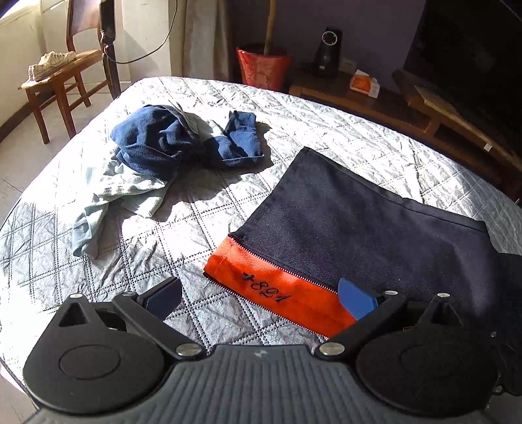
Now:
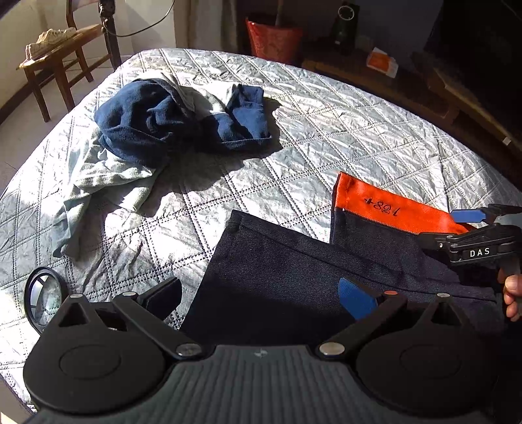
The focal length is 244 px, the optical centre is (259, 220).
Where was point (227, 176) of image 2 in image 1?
[228, 188]
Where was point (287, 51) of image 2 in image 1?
[276, 77]
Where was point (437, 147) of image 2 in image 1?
[412, 157]
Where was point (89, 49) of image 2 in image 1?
[88, 74]
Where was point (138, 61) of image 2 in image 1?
[141, 88]
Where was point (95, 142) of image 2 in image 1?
[112, 157]
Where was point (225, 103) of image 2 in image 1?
[223, 127]
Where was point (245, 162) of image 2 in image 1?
[242, 176]
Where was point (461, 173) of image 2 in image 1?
[437, 178]
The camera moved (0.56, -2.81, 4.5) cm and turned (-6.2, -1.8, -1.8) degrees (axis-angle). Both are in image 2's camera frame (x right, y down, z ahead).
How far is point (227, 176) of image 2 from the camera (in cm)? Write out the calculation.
Match in image 1: (228, 188)
Lens distortion: small
Corrected for the turn = (228, 188) rotated by (6.2, 1.8, 1.8) degrees = (237, 160)
Parallax in y = 160 - 176 = -16 px
Pixels from centre = 160 - 220 = -60 px
Depth = (focal length * move down - pixels from centre * move ahead) / parallax = (244 * (-2.81) - (-60) * 4.5) / (-16) = (-685.64 - (-270)) / (-16) = -415.64 / (-16) = 26.0 cm
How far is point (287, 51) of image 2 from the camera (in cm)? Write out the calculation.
Match in image 1: (276, 77)
Lens distortion: too large to triangulate
Depth by eye ≈ 74.5 cm
